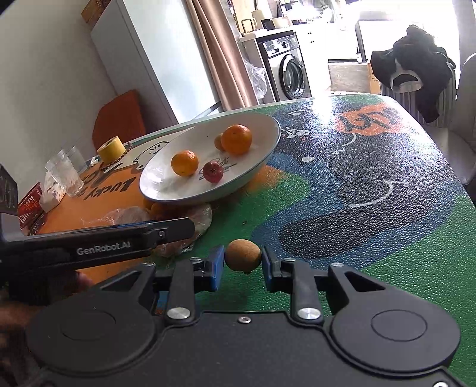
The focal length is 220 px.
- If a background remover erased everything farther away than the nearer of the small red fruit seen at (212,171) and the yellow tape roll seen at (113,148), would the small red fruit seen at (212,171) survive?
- yes
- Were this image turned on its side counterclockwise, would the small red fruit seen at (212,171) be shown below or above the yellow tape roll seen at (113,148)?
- above
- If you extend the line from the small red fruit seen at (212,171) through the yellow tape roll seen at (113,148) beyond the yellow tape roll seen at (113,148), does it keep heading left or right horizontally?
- left
